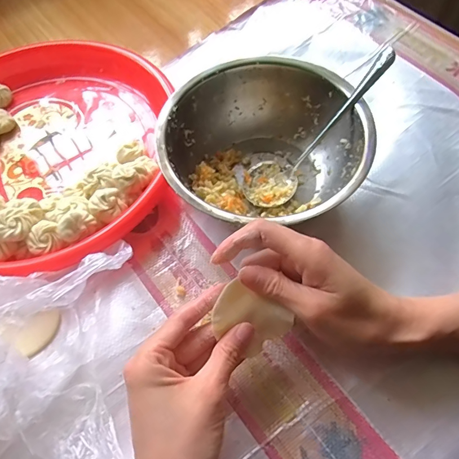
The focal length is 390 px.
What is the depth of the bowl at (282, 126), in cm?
37.3
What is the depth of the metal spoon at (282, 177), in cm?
36.1
